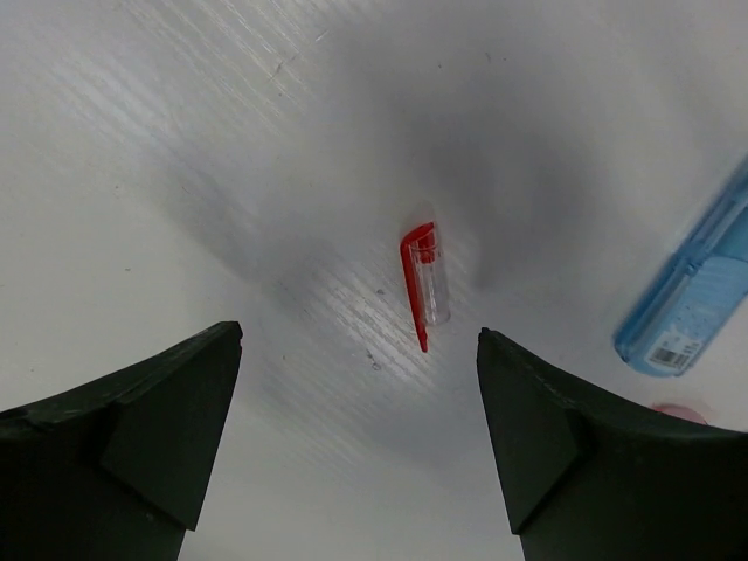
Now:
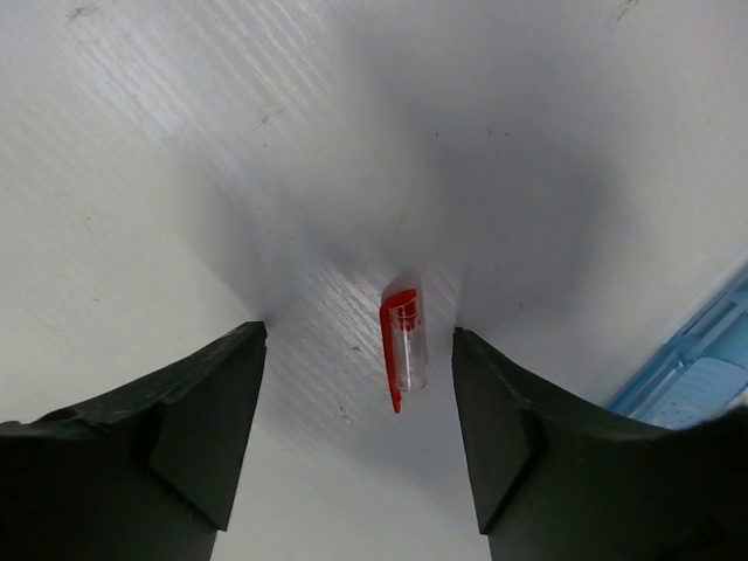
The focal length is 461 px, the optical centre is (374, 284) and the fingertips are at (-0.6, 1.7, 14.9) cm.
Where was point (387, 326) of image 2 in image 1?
[408, 262]
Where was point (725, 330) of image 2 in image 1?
[728, 228]
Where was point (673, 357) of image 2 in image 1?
[683, 262]
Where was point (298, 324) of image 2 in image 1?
[315, 276]
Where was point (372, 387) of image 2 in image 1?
[398, 330]
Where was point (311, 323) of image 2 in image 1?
[330, 272]
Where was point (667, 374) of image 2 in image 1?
[680, 280]
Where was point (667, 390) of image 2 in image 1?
[681, 295]
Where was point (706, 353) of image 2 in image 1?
[713, 253]
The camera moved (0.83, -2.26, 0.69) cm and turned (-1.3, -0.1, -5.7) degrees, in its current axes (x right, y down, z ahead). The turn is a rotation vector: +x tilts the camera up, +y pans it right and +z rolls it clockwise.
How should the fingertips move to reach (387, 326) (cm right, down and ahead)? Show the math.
Match in image 1: (408, 262)
Lens distortion: small
Corrected for the turn = (408, 262) rotated by (1.3, 0.1, 5.7) degrees = (411, 255)
Disparity in y = 255 - 326 = -71 px
Pixels from centre = 255 - 284 = -29 px
Depth = (focal length × move down - pixels from centre × move ahead) / disparity = (461 × (-2.26) - (-29) × 0.69) / (-71) = (-1041.86 - (-20.01)) / (-71) = -1021.85 / (-71) = 14.4 cm
Right of the camera = (x - centre x) × depth / focal length = (387 - 374) × 14.4 / 461 = 0.4 cm
Down from the camera = (y - centre y) × depth / focal length = (326 - 284) × 14.4 / 461 = 1.3 cm
From the fingertips = (right, down, depth) - fingertips = (0.4, 1.3, 14.4) - (-0.6, 1.7, 14.9) = (1.0, -0.4, -0.5) cm
Between the fingers? yes
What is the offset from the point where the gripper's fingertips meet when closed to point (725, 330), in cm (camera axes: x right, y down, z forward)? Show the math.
Match in image 1: (728, 228)
Lens distortion: small
Corrected for the turn = (728, 228) rotated by (1.3, 0.1, 5.7) degrees = (734, 253)
Disparity in y = 253 - 330 = -77 px
Pixels from centre = 253 - 284 = -31 px
Depth = (focal length × move down - pixels from centre × move ahead) / disparity = (461 × (-2.26) - (-31) × 0.69) / (-77) = (-1041.86 - (-21.39)) / (-77) = -1020.47 / (-77) = 13.3 cm
Right of the camera ≈ 10.3 cm
Down from the camera ≈ 1.3 cm
From the fingertips = (right, down, depth) - fingertips = (10.3, 1.3, 13.3) - (-0.6, 1.7, 14.9) = (10.9, -0.4, -1.6) cm
Between the fingers? no
